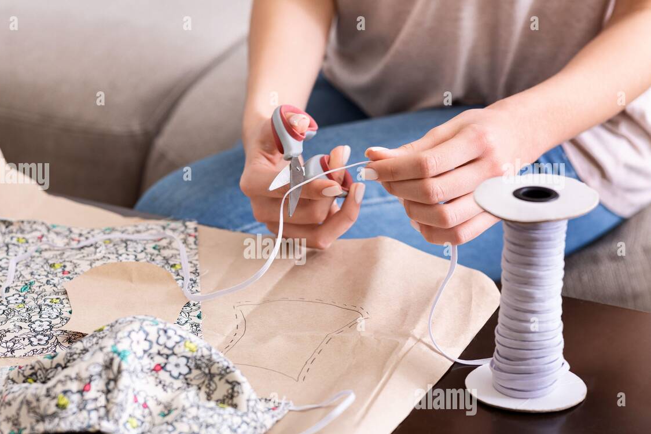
Operator: How far should the jaws open to grab the white plastic spool seen at (x=533, y=210), in cm? Number only.
Robot: 7
Operator: Whats the length of the white plastic spool seen at (x=533, y=210)
(Unit: cm) Number only.
Robot: 14
Operator: Give the 3D distance separating the handmade fabric face mask seen at (x=139, y=395) and the white plastic spool seen at (x=533, y=210). (Unit: cm) Number only.
Robot: 26
Operator: How far off is the white plastic spool seen at (x=533, y=210) from whoever took this picture, in cm? Number only.
Robot: 70
Operator: How far is the handmade fabric face mask seen at (x=139, y=395) from where the picture was taken, in cm? Number only.
Robot: 73
